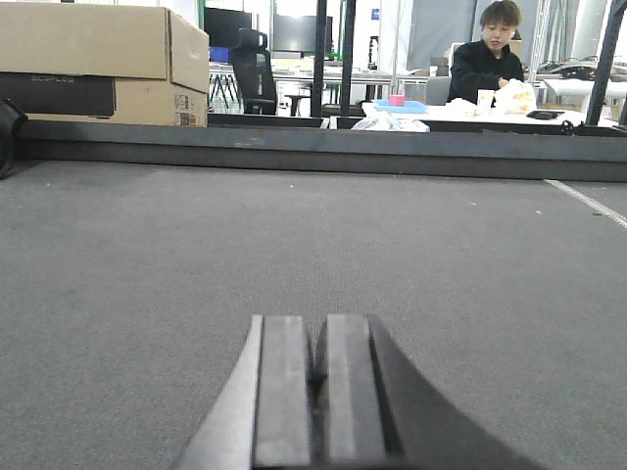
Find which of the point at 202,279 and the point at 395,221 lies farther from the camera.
The point at 395,221

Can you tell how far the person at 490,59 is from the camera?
236.3 centimeters

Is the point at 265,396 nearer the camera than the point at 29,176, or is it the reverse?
The point at 265,396

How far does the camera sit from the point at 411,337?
40.6 centimeters

